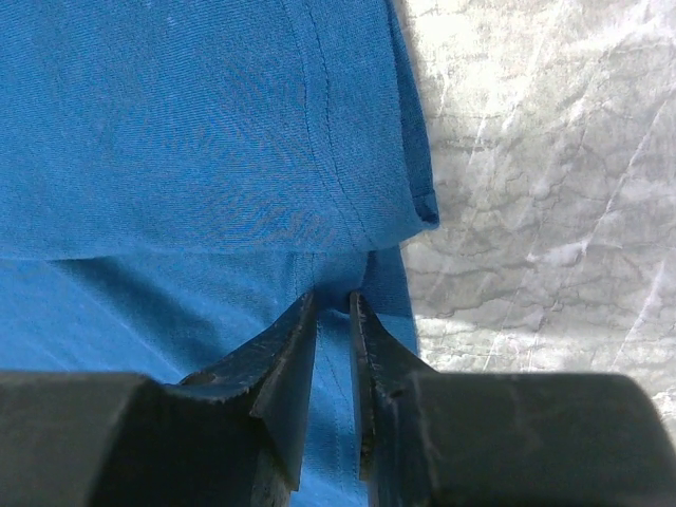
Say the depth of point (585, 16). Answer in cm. 9.4 centimeters.
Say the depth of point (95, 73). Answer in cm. 13.3 centimeters.
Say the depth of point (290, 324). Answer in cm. 11.0 centimeters.
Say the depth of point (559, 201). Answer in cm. 11.6 centimeters.
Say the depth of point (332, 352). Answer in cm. 17.0 centimeters.
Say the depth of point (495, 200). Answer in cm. 12.1 centimeters.
